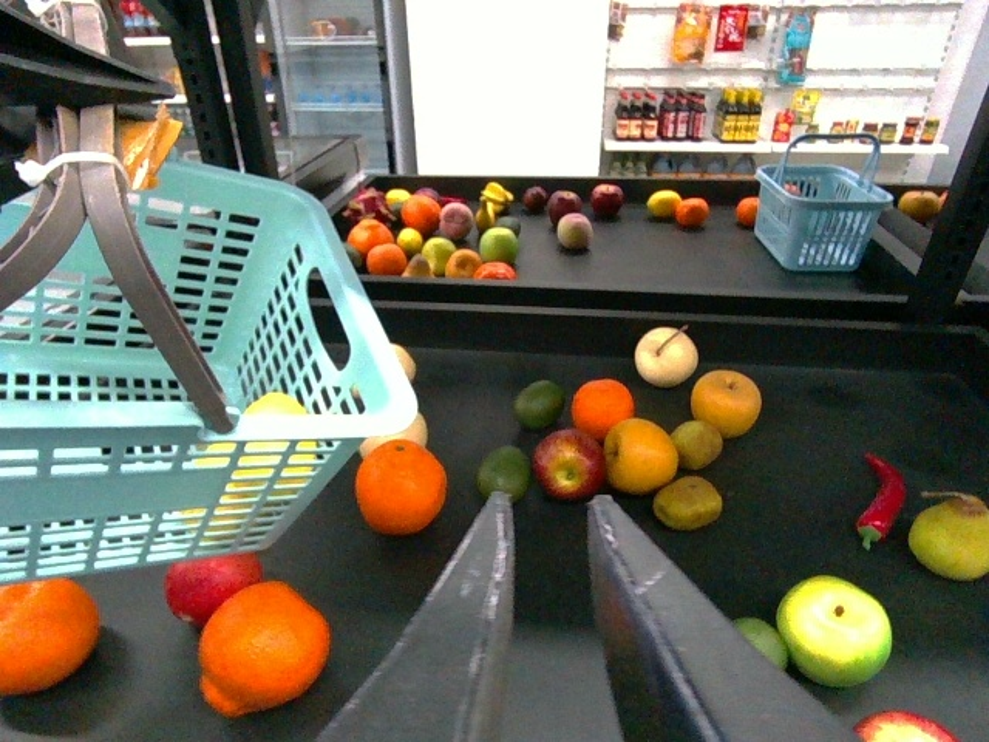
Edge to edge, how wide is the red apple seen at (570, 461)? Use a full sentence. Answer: The breadth of the red apple seen at (570, 461) is about 7.8cm.
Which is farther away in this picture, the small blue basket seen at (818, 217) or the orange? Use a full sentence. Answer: Between the small blue basket seen at (818, 217) and the orange, the greater distance from the camera belongs to the small blue basket.
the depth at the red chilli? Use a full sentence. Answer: The camera sees the red chilli at a depth of 65.7cm.
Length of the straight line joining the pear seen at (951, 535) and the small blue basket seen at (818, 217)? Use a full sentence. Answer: Between the pear and the small blue basket seen at (818, 217), the distance is 83.2cm.
